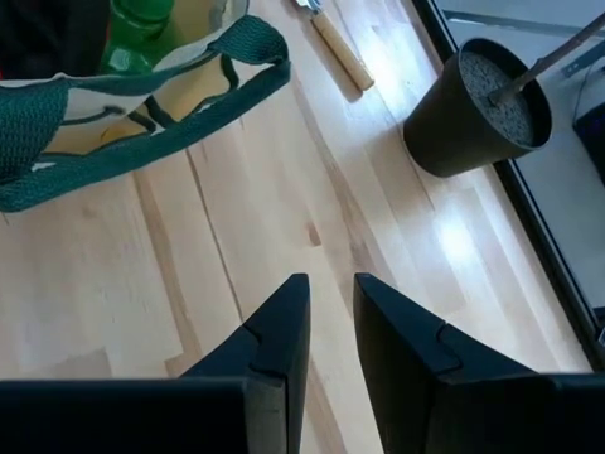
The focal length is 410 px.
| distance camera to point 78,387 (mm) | 34 |
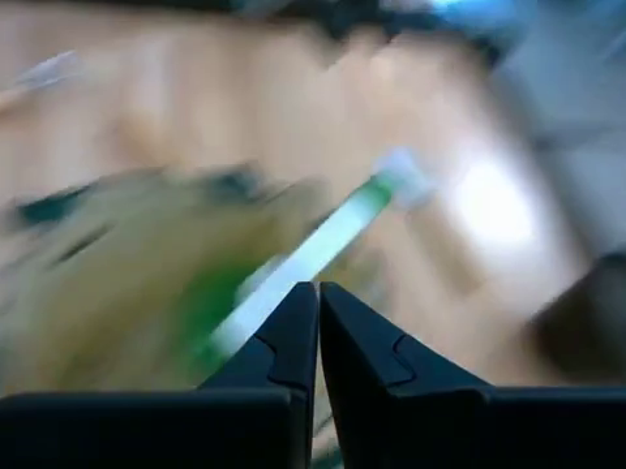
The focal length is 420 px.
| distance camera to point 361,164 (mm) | 452 |
